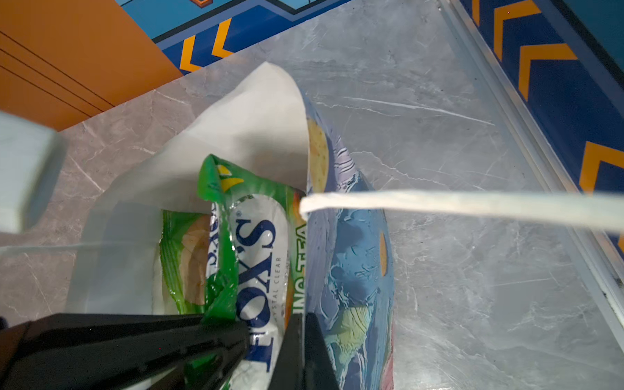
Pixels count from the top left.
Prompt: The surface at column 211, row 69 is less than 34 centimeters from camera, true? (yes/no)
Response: No.

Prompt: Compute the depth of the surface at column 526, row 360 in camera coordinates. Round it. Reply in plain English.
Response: The surface at column 526, row 360 sits about 28 centimeters away.

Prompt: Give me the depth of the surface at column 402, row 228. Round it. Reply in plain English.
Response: Estimated at 34 centimeters.

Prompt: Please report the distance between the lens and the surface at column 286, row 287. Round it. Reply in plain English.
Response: It's roughly 12 centimeters from the lens.

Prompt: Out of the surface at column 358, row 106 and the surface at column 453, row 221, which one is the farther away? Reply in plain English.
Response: The farther one is the surface at column 358, row 106.

